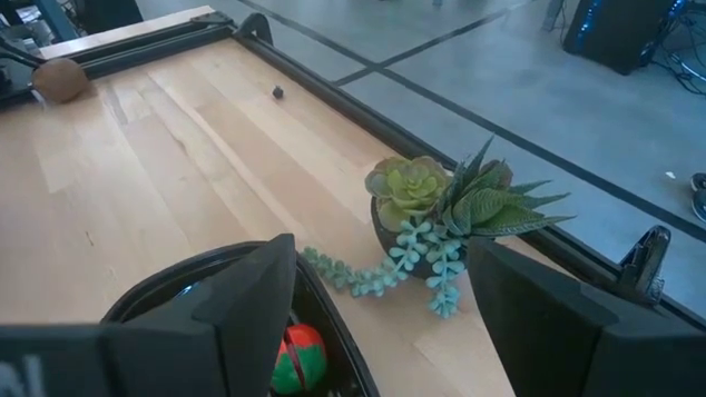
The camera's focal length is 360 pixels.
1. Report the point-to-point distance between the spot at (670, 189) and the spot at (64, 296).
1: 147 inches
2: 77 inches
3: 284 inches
2
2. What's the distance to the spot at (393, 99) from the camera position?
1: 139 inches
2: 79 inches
2
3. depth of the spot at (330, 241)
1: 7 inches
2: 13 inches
2
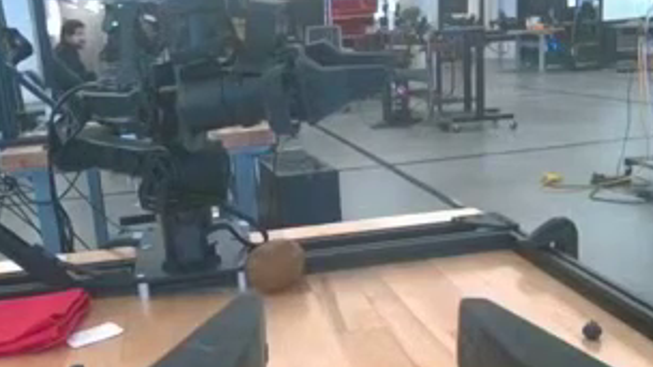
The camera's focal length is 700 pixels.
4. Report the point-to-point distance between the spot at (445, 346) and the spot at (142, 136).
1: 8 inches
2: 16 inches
2
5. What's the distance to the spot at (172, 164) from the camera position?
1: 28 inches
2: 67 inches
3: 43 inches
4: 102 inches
1
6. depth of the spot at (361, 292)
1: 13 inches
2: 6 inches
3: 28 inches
3
